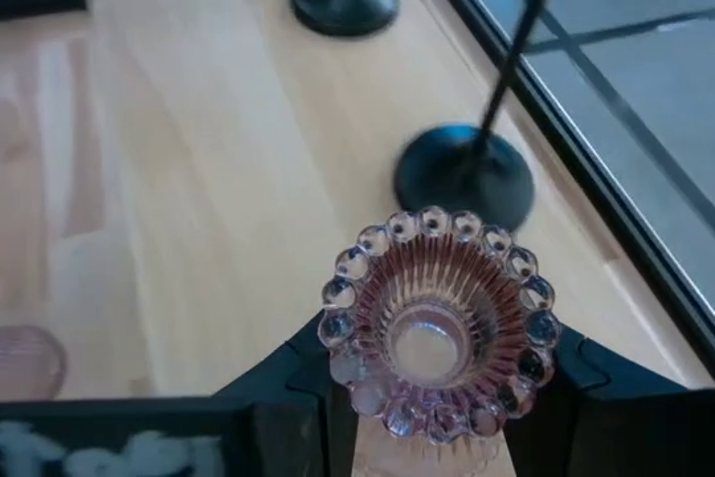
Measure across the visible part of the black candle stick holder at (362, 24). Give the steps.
Actual span ~ 5.8 cm
Edges: (298, 18), (393, 18)
Apparent span = 393 - 298 = 95 px
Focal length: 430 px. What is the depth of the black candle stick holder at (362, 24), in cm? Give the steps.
Distance = focal length * actual span / apparent span = 430 * 5.8 / 95 = 26.3 cm
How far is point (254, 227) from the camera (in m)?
0.195
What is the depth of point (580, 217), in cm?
38.9
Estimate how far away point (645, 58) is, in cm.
185.0
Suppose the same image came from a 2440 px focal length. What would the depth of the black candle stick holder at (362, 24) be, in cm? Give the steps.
Distance = focal length * actual span / apparent span = 2440 * 5.8 / 95 = 149.0 cm
